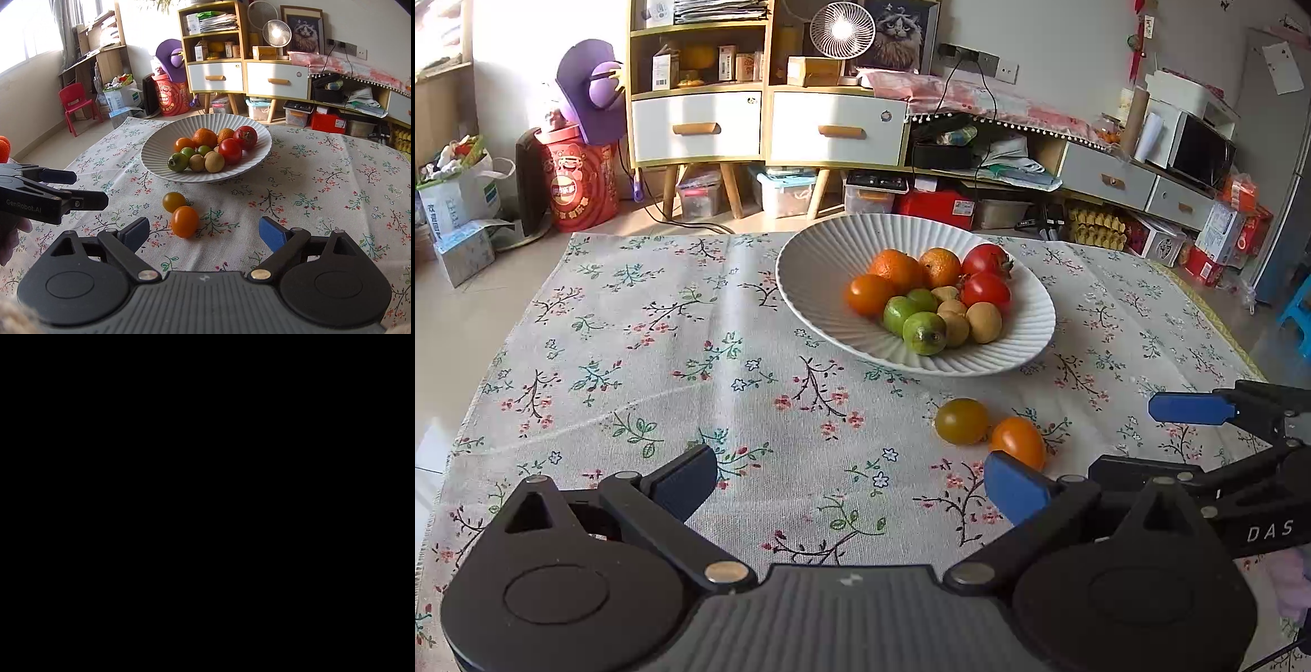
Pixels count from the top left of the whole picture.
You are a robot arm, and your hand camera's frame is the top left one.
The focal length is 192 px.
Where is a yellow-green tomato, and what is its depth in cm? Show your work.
Position in the image: (174, 202)
Endpoints: (163, 206), (182, 195)
Apparent span = sqrt((182 - 163)**2 + (206 - 195)**2) = 22 px
True span ~ 2.8 cm
Depth = focal length * true span / apparent span = 192 * 2.8 / 22 = 24.4 cm
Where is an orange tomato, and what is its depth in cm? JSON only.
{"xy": [184, 221], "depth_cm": 20.4}
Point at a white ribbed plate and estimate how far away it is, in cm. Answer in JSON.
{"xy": [159, 149], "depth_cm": 31.7}
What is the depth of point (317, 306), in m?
0.036
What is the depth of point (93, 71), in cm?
140.3
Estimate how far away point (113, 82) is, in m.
1.378
